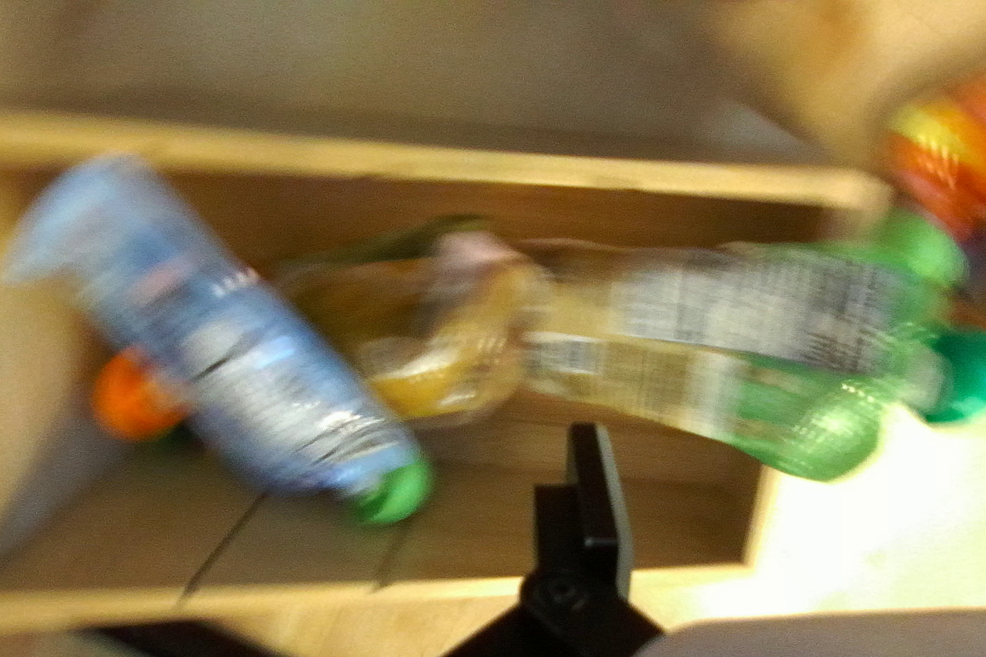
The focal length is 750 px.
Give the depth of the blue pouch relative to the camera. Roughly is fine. about 22 centimeters
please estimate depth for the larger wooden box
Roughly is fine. about 19 centimeters
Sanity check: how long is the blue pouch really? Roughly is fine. about 15 centimeters
